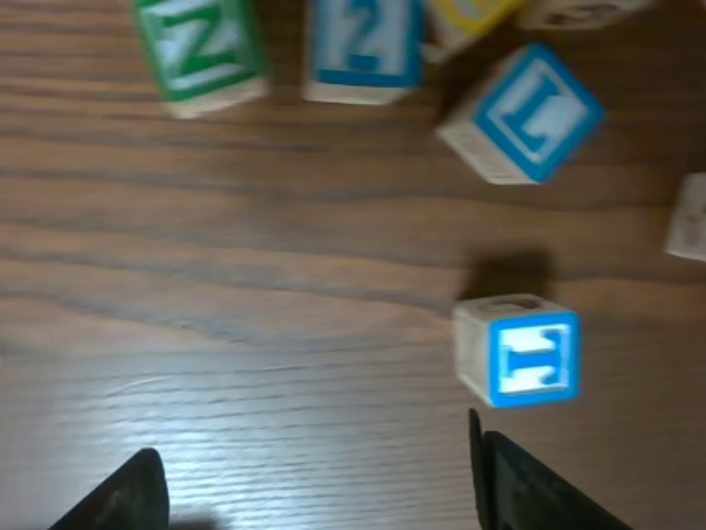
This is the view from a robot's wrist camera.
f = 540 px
A grasp on the blue block at (535, 340) requires a jaw opening of about 3.1 cm.
The blue-faced cube at (520, 126) lies at a distance from the blue block at (535, 340) of about 6.7 cm.
